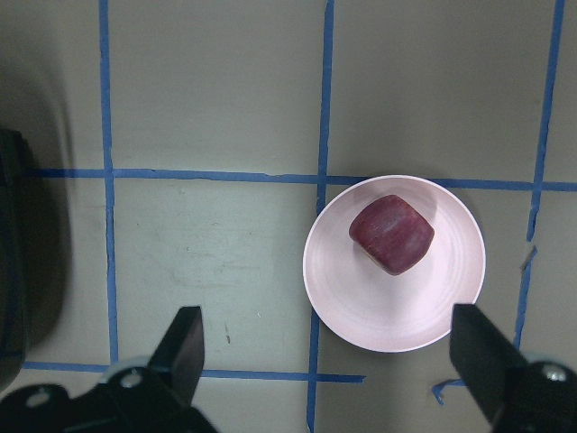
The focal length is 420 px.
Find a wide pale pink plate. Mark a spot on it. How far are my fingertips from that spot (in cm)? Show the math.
Where the fingertips would meet: at (326, 317), depth ~ 15.9 cm
Wide pale pink plate: at (356, 311), depth ~ 49.0 cm
Forward = object depth - fingertip depth = 49.0 - 15.9 = 33.1 cm
Right of the fingertips ~ 5.9 cm
Down from the fingertips ~ 7.4 cm
Total distance = sqrt(forward**2 + right**2 + down**2) = sqrt(33.1**2 + 5.9**2 + 7.4**2) = 34.4 cm
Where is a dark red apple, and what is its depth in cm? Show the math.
Position in the image: (391, 234)
Edge pixels: (366, 206), (419, 260)
Apparent span = sqrt((419 - 366)**2 + (260 - 206)**2) = 76 px
Physical span ~ 7.4 cm
Distance from the camera = focal length * physical span / apparent span = 420 * 7.4 / 76 = 40.9 cm
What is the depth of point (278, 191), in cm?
47.7
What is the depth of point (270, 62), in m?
0.46
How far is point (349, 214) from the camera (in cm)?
47.2
